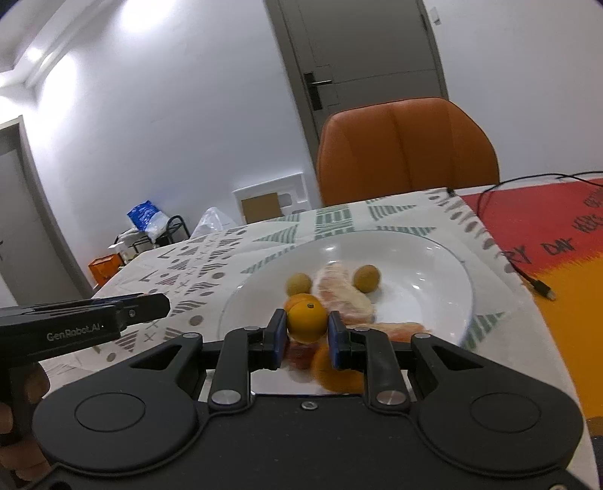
Compared with pixel x=328, y=81, is pixel x=457, y=175 farther from the camera? (yes/no)
=> no
Estimate the real-world distance between pixel x=221, y=36 and pixel x=288, y=220. I need it in cm.
=> approximately 152.0 centimetres
What depth does the camera see pixel x=117, y=269 at in cm?
=> approximately 199.5 centimetres
I want to know how far pixel x=117, y=269 is from pixel x=457, y=175. I need it in cm.
=> approximately 246.4 centimetres
Which is closest to the camera between pixel x=409, y=349 and pixel x=221, y=36?
=> pixel x=409, y=349
Depth of pixel x=288, y=220 from the viewer in cm?
=> approximately 48.1 centimetres
